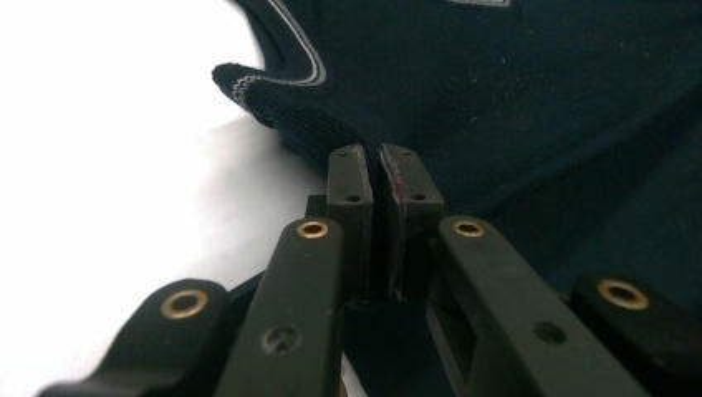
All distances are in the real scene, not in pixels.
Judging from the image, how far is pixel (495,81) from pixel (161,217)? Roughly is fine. 21 cm.
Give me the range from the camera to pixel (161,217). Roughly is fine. 16 cm.
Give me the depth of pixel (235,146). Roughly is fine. 18 cm.
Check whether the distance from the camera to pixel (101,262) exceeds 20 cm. No.
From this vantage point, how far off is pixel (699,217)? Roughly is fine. 20 cm.
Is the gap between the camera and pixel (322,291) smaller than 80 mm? Yes.
